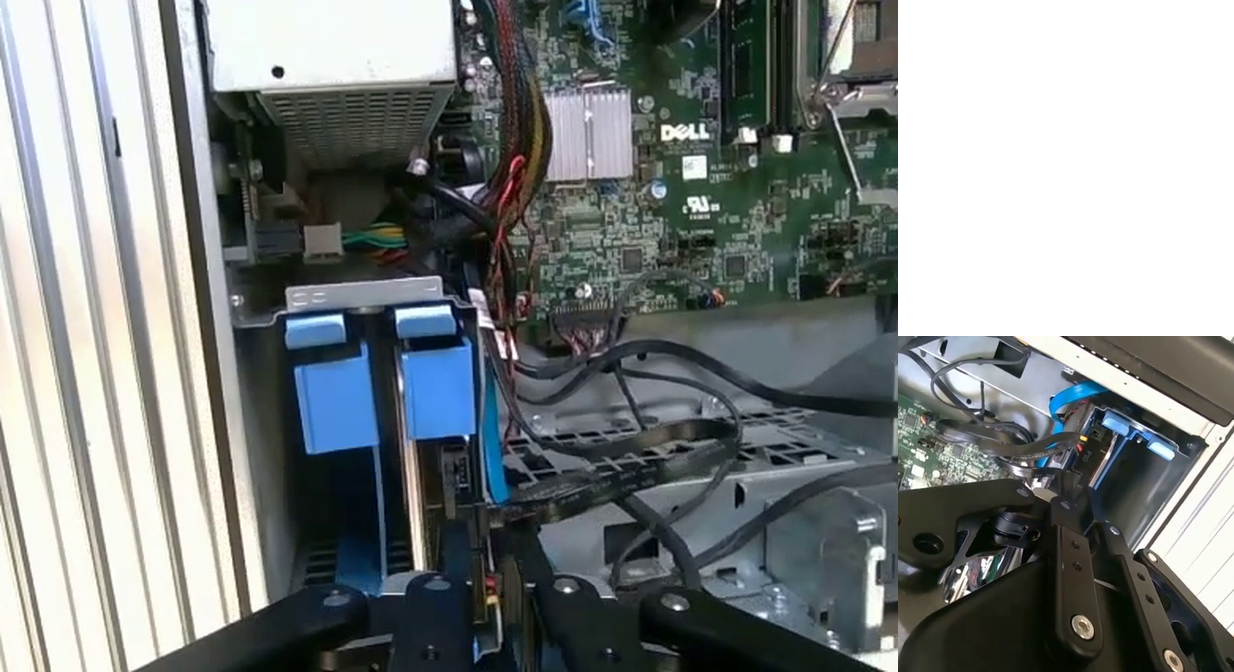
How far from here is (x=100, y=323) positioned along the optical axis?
0.996 ft

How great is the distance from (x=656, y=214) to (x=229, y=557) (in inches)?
11.34

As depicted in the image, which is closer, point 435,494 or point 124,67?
point 435,494

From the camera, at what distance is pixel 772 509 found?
0.25 metres

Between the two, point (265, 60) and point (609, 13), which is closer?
point (265, 60)

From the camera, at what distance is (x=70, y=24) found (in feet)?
0.95

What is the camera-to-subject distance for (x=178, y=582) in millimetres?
323

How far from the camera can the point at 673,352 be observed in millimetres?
348

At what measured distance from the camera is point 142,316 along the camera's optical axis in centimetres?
30.7

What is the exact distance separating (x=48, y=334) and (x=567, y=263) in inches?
10.25

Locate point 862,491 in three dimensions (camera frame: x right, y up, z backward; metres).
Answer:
(0.180, -0.068, -0.272)

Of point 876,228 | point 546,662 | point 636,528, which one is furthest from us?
point 876,228

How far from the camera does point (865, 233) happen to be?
0.35 m

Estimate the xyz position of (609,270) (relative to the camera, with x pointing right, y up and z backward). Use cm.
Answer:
(8.3, 3.4, -32.8)

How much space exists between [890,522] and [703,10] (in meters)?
0.23

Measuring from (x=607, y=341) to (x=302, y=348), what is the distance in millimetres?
199

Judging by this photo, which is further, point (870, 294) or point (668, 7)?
point (870, 294)

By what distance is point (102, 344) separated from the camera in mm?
304

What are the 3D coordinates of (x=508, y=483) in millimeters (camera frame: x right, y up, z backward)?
(26, -65, -275)

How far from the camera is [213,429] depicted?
0.17 metres

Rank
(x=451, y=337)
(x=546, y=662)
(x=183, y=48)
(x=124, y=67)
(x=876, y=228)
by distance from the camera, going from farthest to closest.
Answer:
(x=876, y=228) → (x=124, y=67) → (x=451, y=337) → (x=183, y=48) → (x=546, y=662)

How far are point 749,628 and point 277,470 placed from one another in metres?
0.16

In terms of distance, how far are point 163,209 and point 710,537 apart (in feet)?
0.97
